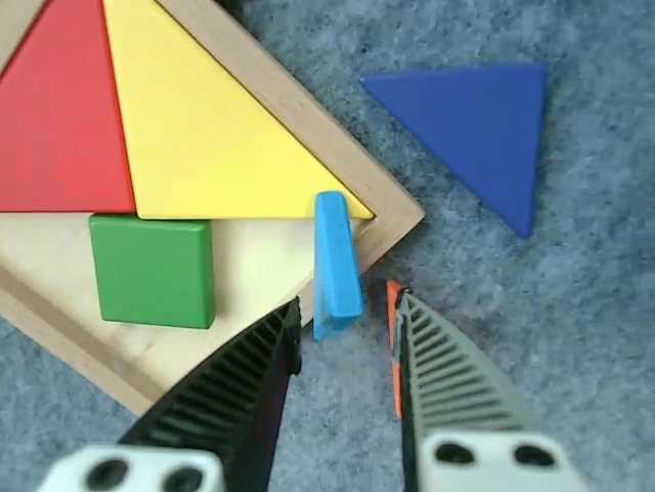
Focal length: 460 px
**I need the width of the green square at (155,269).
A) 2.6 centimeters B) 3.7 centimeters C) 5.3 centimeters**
B

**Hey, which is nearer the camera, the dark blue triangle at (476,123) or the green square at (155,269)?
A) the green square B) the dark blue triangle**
B

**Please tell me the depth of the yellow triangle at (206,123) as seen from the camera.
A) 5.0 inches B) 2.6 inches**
A

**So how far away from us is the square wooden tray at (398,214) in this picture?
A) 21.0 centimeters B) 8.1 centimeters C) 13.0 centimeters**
C

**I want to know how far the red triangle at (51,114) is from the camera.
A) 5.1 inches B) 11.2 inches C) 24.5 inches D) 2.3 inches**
A

